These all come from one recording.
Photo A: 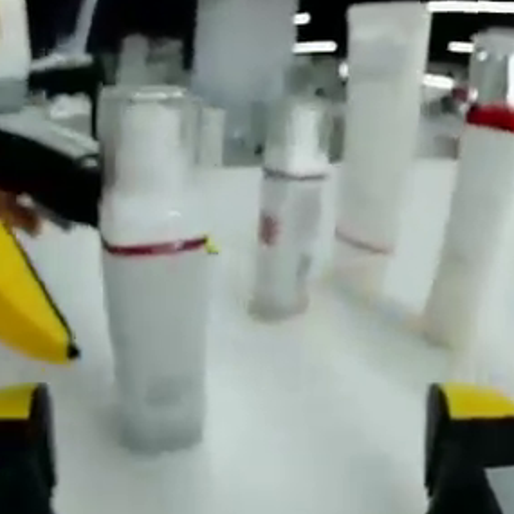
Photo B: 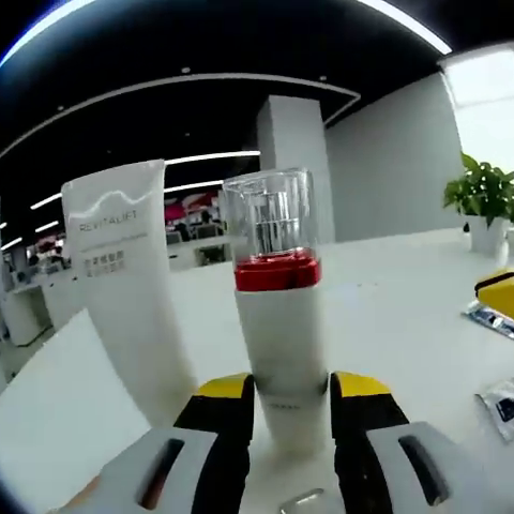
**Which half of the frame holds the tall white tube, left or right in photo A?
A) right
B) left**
A

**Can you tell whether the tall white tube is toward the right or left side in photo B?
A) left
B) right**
A

